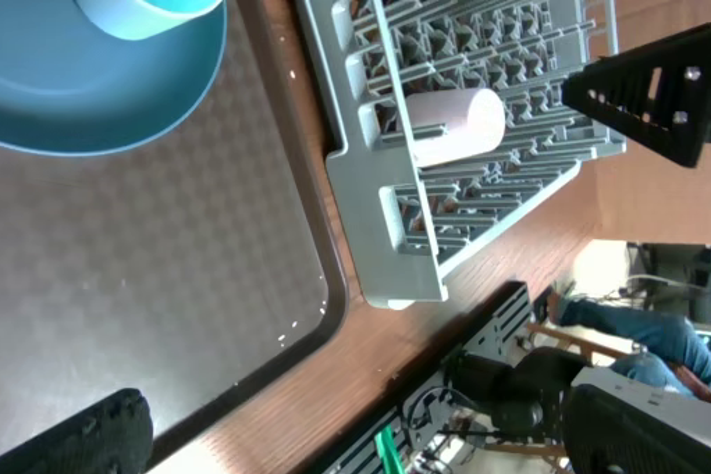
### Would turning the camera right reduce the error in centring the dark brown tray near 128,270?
no

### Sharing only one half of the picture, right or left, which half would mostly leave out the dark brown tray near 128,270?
right

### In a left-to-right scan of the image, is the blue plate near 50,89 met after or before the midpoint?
before

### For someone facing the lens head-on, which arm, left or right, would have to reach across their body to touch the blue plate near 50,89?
left

